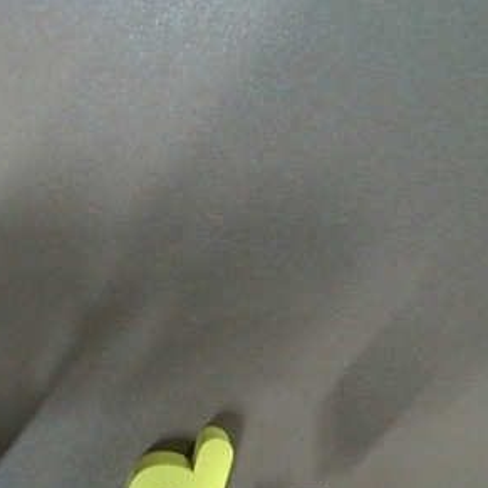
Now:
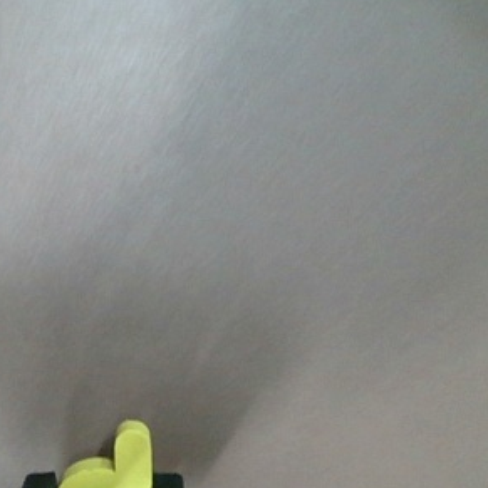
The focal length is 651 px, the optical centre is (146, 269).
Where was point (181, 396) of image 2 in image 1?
[440, 198]
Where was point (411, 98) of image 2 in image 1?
out of view
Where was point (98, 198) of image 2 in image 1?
out of view
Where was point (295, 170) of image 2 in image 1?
out of view
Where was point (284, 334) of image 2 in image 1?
out of view
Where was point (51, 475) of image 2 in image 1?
on the gripper
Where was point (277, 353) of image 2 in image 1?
out of view
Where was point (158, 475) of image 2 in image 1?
on the gripper
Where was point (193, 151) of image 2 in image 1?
out of view
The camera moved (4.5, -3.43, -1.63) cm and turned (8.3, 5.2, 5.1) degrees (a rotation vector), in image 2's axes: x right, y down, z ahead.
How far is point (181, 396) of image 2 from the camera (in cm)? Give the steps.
In image 1: (440, 198)
Lens distortion: small
Corrected for the turn = (440, 198) rotated by (-8.3, -5.2, -5.1) degrees = (367, 271)
Disparity in x = 367 - 181 = 186 px
Pixels from centre = 367 - 146 = 221 px
Depth = (focal length * move right - pixels from centre * move ahead) / disparity = (651 * 4.5 - 221 * (-1.63)) / 186 = (2929.5 - (-360.23)) / 186 = 3289.73 / 186 = 17.7 cm
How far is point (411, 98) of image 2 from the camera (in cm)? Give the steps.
In image 1: out of view, so can't triangulate
Estimated depth ≈ 17.8 cm
